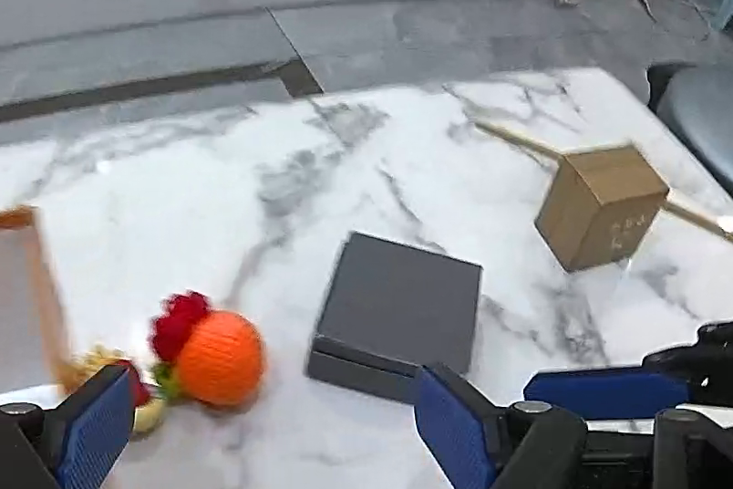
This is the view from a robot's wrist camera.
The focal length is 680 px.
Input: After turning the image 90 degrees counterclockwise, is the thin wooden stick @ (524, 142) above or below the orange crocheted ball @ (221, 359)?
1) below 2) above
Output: 2
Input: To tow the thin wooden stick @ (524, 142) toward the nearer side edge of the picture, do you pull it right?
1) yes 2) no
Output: 1
